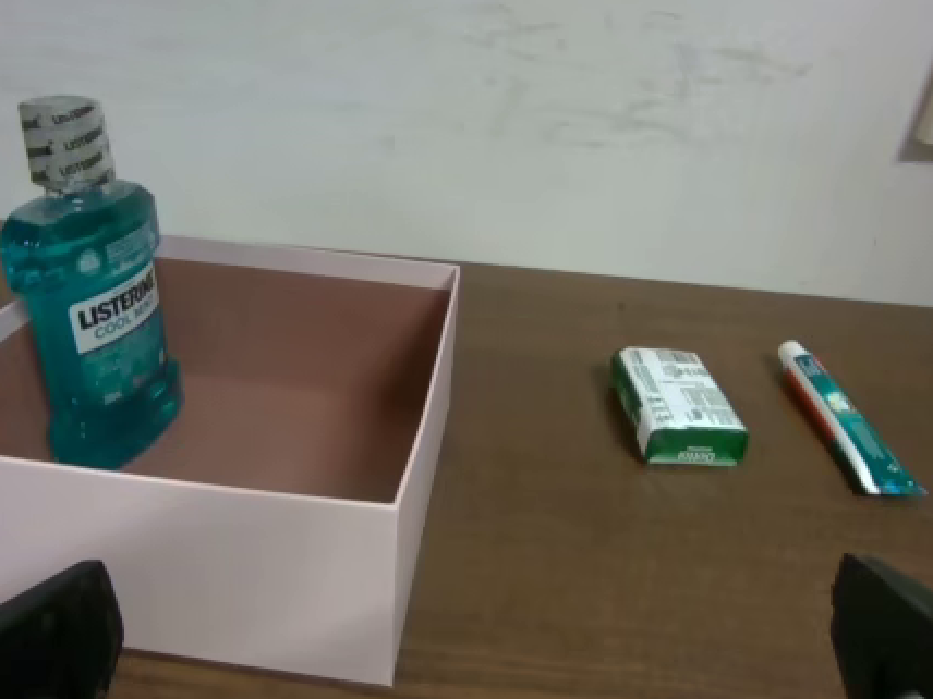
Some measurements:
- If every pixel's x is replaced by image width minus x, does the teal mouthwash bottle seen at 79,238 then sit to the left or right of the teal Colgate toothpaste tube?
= right
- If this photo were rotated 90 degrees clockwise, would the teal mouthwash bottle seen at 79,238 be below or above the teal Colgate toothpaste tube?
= above
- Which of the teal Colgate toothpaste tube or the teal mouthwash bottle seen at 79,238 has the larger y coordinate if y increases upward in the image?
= the teal mouthwash bottle
